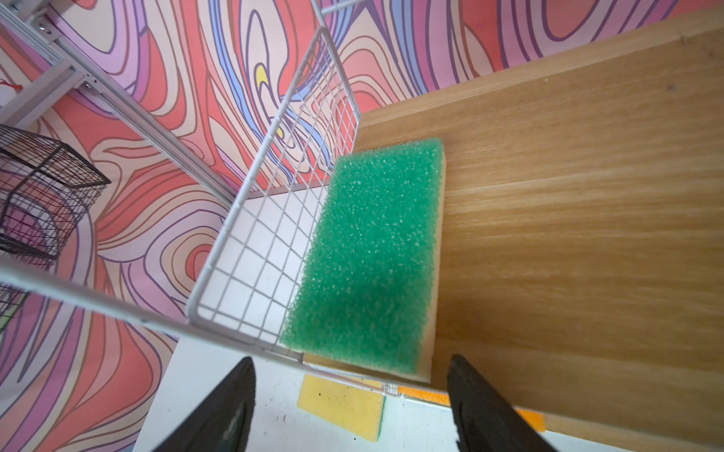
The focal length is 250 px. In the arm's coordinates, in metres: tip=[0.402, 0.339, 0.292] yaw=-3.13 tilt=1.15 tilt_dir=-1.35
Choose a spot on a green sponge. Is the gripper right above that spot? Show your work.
Green sponge: pixel (360, 319)
Going straight down, the gripper lands at: (358, 374)
Gap right in the picture: about 0.004 m
Gap up in the picture: about 0.019 m
Picture right, in the arm's axes = (cos(yaw), sin(yaw)) = (cos(-3.13), sin(-3.13)) = (-1.000, -0.012)
Picture up, in the arm's axes = (-sin(yaw), cos(yaw)) = (0.012, -1.000)
Move = gap right * picture right + gap up * picture up = 0.004 * (-1.000, -0.012) + 0.019 * (0.012, -1.000) = (-0.004, -0.019) m
New position = tip + move = (0.402, 0.339) + (-0.004, -0.019) = (0.398, 0.320) m
Length of the move = sqrt((-0.004)^2 + (-0.019)^2) = 0.019 m
Lined up (within 0.02 m)? 0.019 < 0.02, so yes
